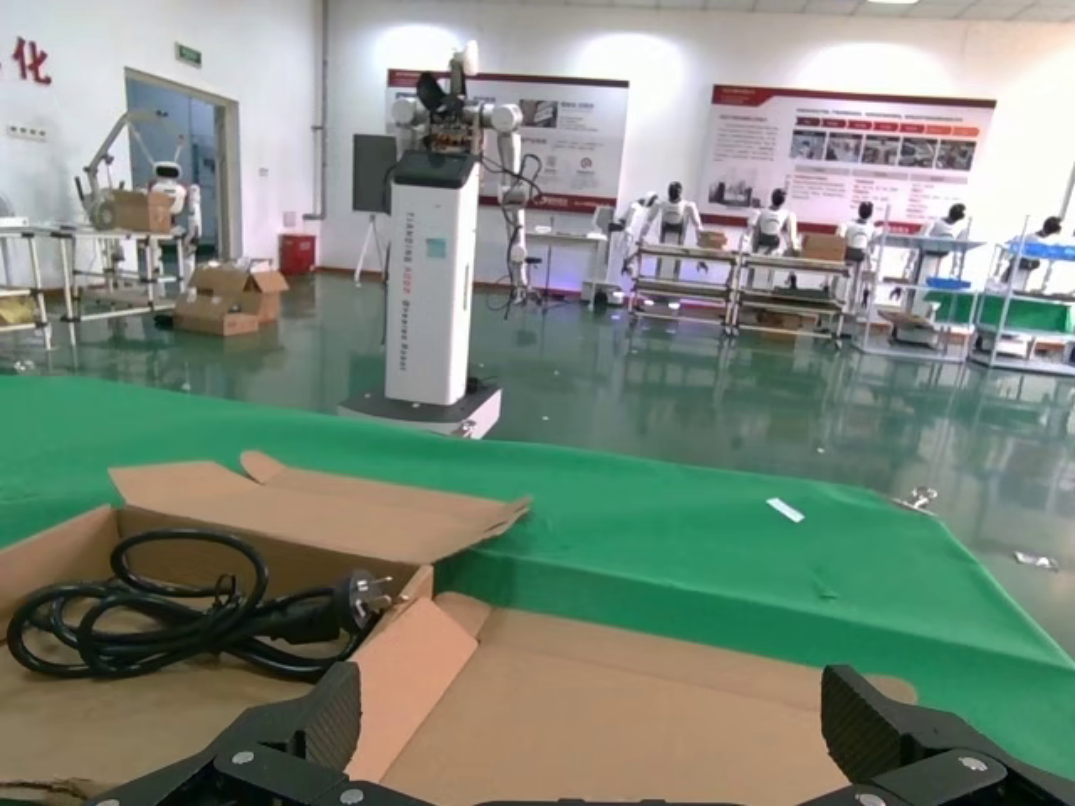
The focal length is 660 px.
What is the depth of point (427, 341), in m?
2.589
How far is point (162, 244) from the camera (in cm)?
508.8
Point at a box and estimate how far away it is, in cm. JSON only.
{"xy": [818, 247], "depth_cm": 570.6}
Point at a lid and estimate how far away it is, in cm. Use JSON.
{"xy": [356, 516], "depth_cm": 57.4}
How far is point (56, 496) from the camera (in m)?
0.593
